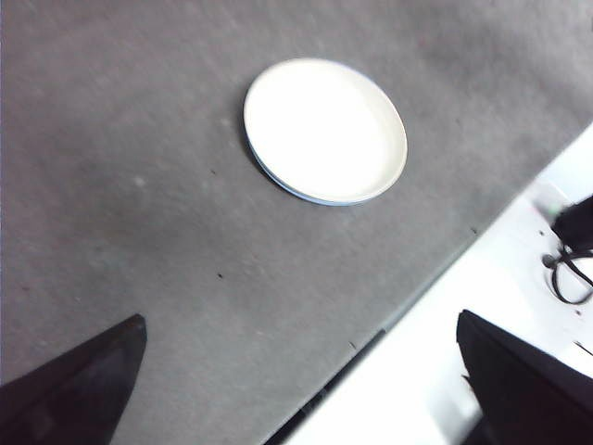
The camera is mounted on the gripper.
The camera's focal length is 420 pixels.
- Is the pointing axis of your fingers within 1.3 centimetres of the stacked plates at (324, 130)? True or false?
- false
